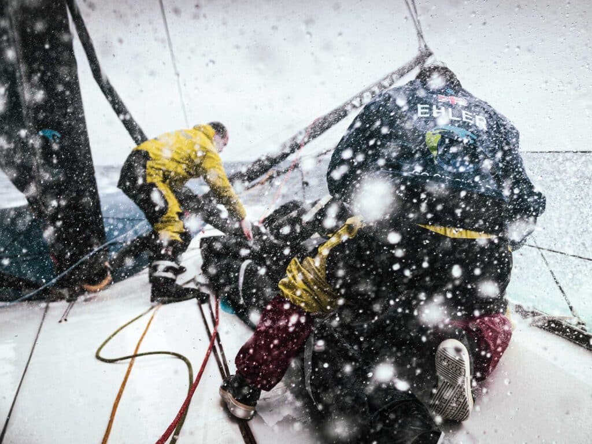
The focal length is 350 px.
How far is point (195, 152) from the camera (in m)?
2.430
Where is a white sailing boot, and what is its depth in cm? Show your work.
Pixel: (452, 383)
Opposite edges: (452, 339), (452, 420)
Size in pixels = 420 - 339 = 81 px
Actual size: about 25.8 cm
Depth = focal length * actual size / size in pixels = 350 * 25.8 / 81 = 111.5 cm
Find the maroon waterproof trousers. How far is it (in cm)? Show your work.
Pixel: (298, 326)
Opposite edges: (239, 350), (509, 338)
Size in pixels = sqrt((509 - 239)^2 + (350 - 338)^2) = 270 px
Actual size: about 94.8 cm
Depth = focal length * actual size / size in pixels = 350 * 94.8 / 270 = 122.9 cm
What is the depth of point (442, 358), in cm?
112.2
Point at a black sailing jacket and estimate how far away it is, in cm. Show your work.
Pixel: (439, 158)
Opposite edges: (348, 129), (543, 197)
Size in pixels = sqrt((543 - 348)^2 + (197 - 129)^2) = 207 px
Actual size: about 65.7 cm
Depth = focal length * actual size / size in pixels = 350 * 65.7 / 207 = 111.1 cm
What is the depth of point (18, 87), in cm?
210.5
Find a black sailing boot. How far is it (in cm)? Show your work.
Pixel: (169, 281)
Opposite edges: (152, 261), (202, 303)
Size in pixels = sqrt((202 - 152)^2 + (303 - 261)^2) = 65 px
Actual size: about 38.8 cm
Depth = focal length * actual size / size in pixels = 350 * 38.8 / 65 = 208.9 cm
